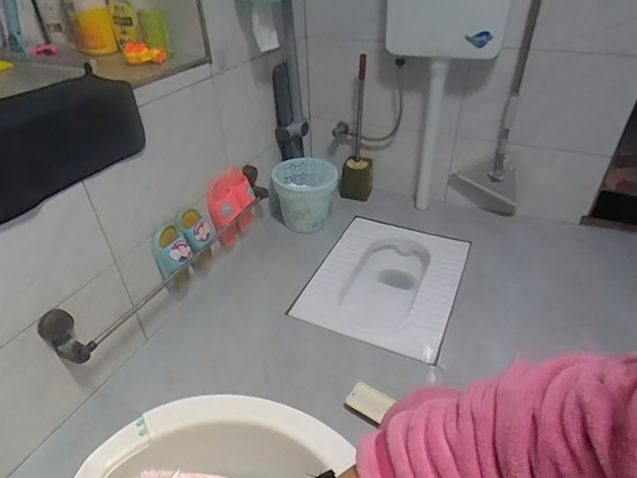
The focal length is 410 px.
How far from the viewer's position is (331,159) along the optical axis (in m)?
1.737

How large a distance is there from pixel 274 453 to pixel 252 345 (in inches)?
16.46

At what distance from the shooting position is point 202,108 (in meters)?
1.139

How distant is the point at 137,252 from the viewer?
108.4 cm

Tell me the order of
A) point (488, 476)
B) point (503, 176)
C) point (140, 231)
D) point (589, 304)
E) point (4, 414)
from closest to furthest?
1. point (488, 476)
2. point (4, 414)
3. point (140, 231)
4. point (589, 304)
5. point (503, 176)

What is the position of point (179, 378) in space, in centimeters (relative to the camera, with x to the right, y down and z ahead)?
(-33.7, 33.9, 99.5)

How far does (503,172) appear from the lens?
140.7 centimetres

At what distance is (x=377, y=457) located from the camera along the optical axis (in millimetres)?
325

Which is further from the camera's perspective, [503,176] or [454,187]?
[454,187]

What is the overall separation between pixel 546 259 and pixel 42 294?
1.437 metres

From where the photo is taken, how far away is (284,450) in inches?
27.00

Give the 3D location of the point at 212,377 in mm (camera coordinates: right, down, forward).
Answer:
(-262, 341, 1013)

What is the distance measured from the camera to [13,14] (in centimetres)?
99.8

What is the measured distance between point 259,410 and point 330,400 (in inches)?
12.05

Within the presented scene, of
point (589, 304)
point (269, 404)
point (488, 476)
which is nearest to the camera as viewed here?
point (488, 476)

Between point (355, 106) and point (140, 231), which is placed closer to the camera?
point (140, 231)

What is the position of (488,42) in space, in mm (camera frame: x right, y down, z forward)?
(458, -529, 1108)

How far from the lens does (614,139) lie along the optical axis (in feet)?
4.205

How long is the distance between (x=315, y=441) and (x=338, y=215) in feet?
3.598

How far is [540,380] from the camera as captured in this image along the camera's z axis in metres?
0.298

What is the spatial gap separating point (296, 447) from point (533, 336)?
2.795 feet

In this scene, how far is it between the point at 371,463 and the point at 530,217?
136.6cm

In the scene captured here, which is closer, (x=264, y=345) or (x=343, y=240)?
(x=264, y=345)
